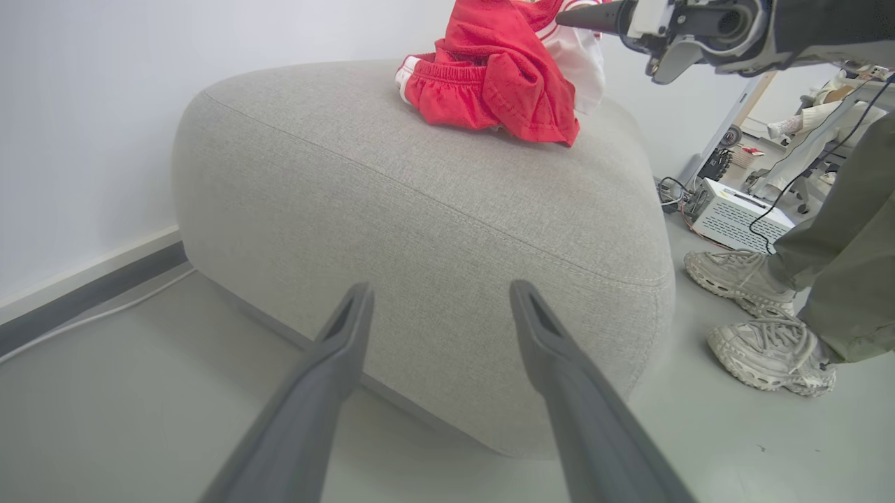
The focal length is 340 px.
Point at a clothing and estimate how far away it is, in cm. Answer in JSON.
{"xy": [503, 84], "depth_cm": 32.4}
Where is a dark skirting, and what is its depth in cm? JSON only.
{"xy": [84, 293], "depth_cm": 47.6}
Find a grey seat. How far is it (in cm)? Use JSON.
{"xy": [419, 195], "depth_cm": 29.1}
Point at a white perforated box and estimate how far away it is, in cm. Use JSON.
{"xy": [734, 212], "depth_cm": 116.4}
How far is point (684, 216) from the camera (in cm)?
130.2
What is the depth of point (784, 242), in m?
0.815
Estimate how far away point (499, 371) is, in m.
0.303
